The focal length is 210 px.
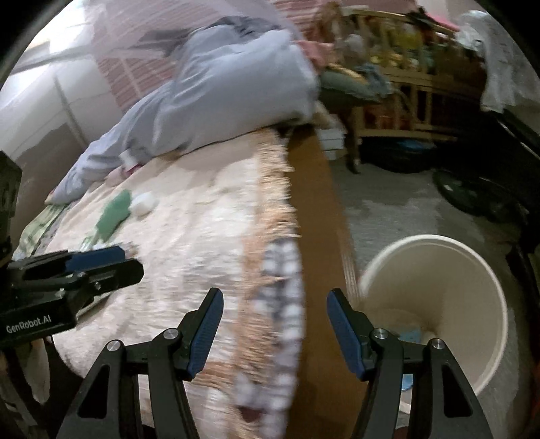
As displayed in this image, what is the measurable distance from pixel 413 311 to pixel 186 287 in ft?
1.422

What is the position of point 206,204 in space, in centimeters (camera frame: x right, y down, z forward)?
(-9.7, -5.2, 29.6)

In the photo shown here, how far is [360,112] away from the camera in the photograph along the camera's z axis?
28.71 inches

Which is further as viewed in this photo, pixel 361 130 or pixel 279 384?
pixel 361 130

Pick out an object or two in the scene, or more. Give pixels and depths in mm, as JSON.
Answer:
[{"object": "brown wooden side rail", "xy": [317, 215], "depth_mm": 231}]

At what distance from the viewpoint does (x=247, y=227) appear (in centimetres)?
23.9

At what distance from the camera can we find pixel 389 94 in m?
0.615

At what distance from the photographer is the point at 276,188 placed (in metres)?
0.247

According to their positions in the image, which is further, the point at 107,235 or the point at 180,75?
the point at 107,235

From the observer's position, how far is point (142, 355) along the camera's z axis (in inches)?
2.49

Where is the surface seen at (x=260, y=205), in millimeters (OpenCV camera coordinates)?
(-13, -40, 243)

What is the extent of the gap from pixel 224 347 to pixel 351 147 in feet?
3.338

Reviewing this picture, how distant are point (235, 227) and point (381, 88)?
82.7cm

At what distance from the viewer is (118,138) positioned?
0.483m

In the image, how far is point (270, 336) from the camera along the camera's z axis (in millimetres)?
143

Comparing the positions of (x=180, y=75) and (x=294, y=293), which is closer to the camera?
(x=294, y=293)

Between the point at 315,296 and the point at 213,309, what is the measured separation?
0.318ft

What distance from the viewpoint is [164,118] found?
328 millimetres
